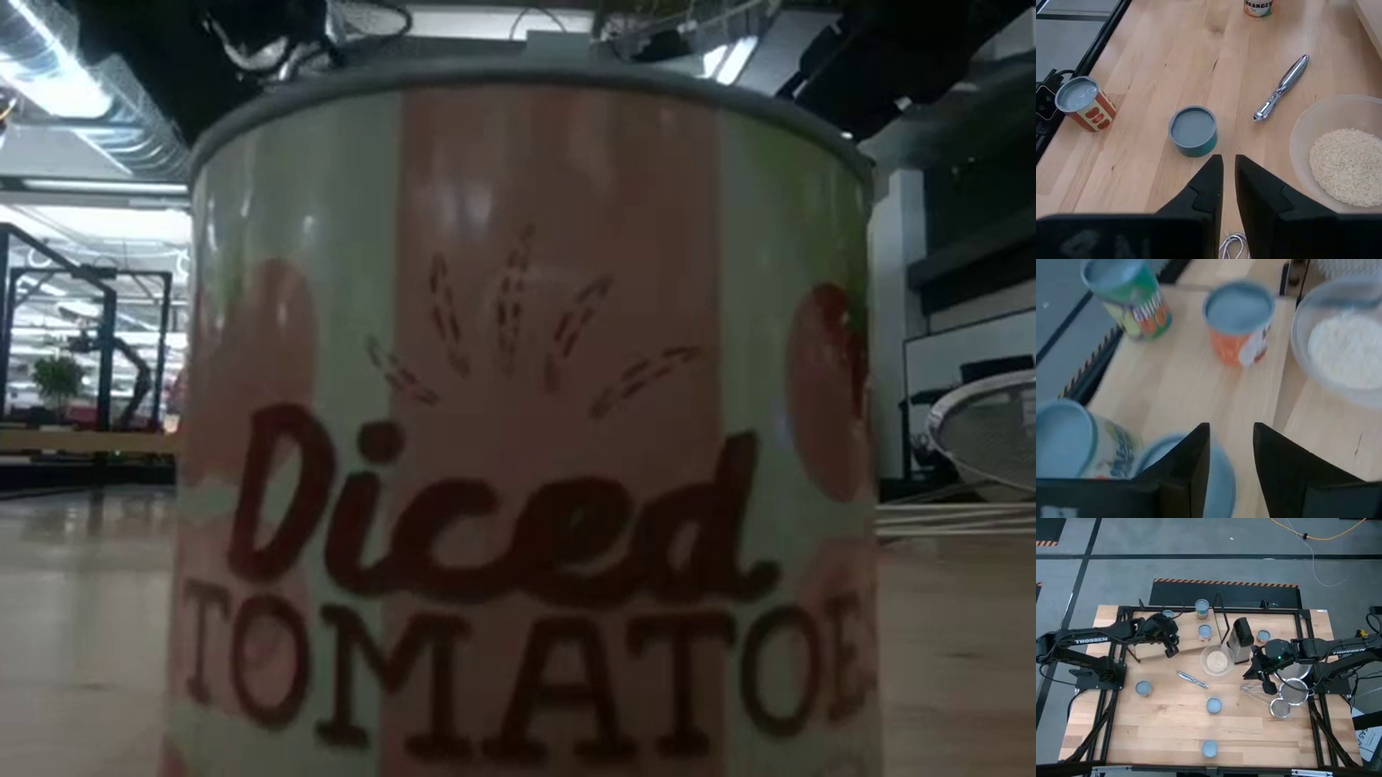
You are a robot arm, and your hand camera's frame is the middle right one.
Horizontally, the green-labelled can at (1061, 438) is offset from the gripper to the left.
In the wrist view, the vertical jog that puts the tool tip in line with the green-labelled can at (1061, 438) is 1.3 in down.
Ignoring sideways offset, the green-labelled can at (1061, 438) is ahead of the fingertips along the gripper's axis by 1.8 in.
